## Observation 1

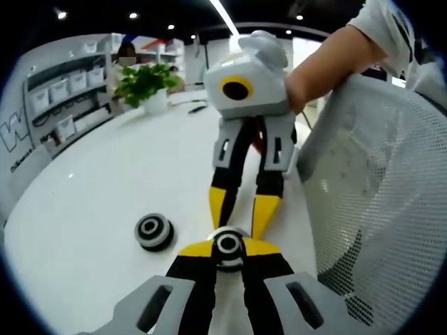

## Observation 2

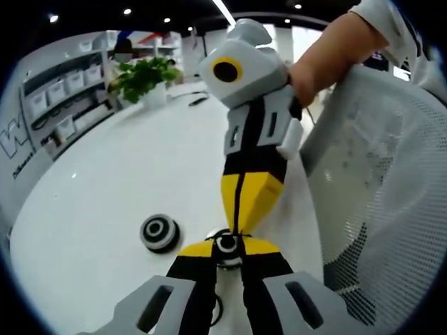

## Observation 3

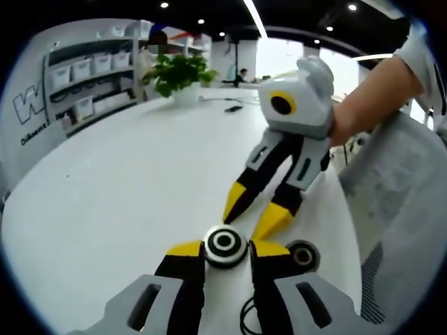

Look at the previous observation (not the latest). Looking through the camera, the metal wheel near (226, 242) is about 4.9 inches away.
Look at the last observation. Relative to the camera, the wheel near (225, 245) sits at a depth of 4.9 inches.
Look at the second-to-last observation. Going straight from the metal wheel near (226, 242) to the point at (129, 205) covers 6.3 inches.
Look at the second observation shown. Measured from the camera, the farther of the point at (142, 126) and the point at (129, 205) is the point at (142, 126).
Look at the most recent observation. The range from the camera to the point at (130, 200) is 7.5 inches.
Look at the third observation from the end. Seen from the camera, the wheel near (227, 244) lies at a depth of 4.8 inches.
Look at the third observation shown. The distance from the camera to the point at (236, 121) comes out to 19.0 inches.
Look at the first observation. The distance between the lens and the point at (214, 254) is 3.4 inches.
